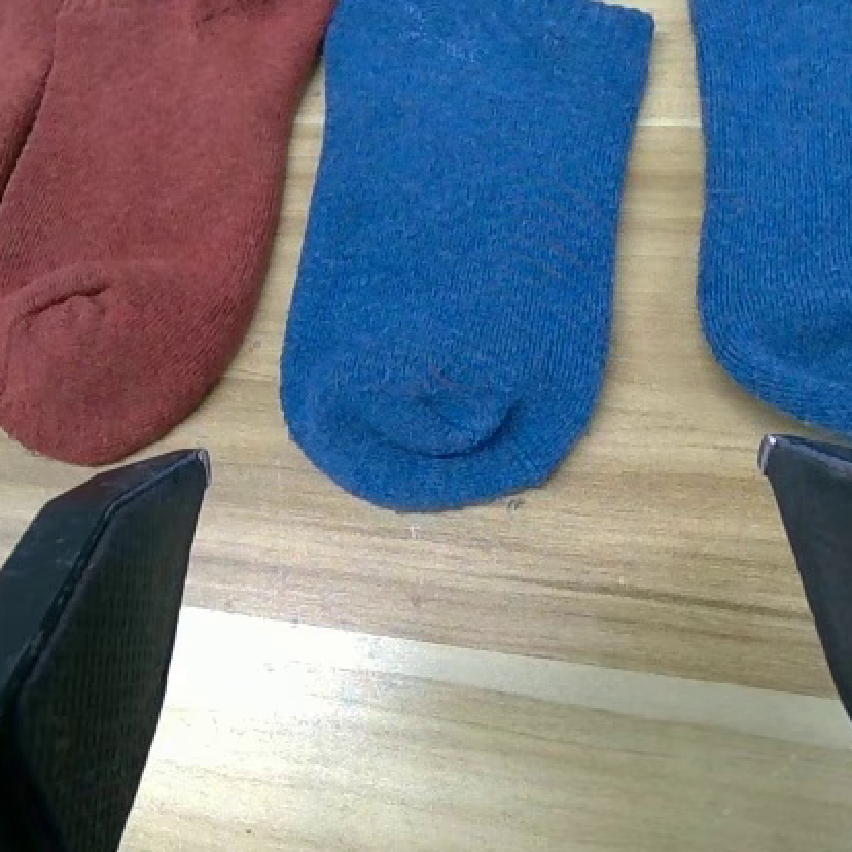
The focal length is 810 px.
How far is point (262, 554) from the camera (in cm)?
19.2
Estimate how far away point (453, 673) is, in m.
0.176
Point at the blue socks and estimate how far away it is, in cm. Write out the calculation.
Position in the image: (462, 243)
Edge pixels: (313, 192), (616, 236)
Size in pixels = sqrt((616 - 313)^2 + (236 - 192)^2) = 306 px
Physical size ≈ 8.5 cm
Distance from the camera = focal length * physical size / size in pixels = 810 * 8.5 / 306 = 22.5 cm
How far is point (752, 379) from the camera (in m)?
0.178
